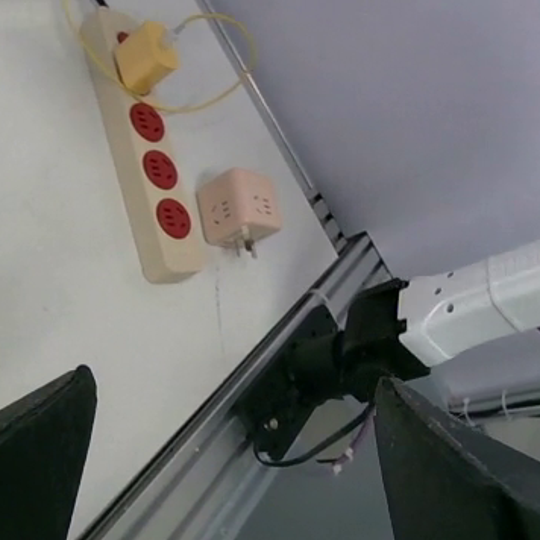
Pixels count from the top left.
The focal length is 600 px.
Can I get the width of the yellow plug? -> ~4.9 centimetres
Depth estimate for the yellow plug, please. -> ~48.9 centimetres
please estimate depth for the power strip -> ~49.6 centimetres
